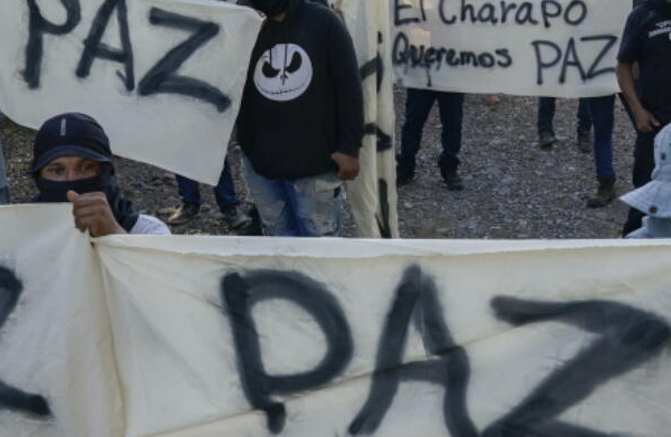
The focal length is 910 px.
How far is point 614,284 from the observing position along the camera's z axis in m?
2.19

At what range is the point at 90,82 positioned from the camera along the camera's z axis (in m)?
4.73

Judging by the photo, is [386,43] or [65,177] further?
[386,43]

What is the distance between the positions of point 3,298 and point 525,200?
5.17 metres

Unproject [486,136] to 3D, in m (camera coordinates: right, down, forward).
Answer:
(1.47, -0.80, 8.95)

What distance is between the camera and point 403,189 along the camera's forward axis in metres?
7.56

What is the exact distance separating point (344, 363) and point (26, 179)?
6.63 metres

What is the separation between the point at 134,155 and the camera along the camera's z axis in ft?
15.5

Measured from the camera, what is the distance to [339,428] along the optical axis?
246 cm

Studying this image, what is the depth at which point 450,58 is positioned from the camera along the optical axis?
721cm

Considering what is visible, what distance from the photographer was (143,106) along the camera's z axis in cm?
471

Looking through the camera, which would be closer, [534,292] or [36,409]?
[534,292]

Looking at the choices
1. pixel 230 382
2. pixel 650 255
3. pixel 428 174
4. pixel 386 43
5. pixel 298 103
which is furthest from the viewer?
pixel 428 174

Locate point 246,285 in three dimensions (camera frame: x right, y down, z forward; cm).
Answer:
(-25, 18, 251)

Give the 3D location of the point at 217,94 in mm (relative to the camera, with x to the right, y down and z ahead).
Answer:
(-600, -628, 4590)

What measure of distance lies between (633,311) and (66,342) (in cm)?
155

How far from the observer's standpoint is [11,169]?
8.47m

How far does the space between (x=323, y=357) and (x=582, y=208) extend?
4.93m

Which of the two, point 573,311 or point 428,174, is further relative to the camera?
point 428,174

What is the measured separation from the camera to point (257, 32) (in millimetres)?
4413

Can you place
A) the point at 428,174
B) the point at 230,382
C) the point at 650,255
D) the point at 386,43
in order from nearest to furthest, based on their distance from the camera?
the point at 650,255 → the point at 230,382 → the point at 386,43 → the point at 428,174

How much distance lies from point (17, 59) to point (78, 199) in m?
2.44

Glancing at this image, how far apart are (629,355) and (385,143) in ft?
11.0
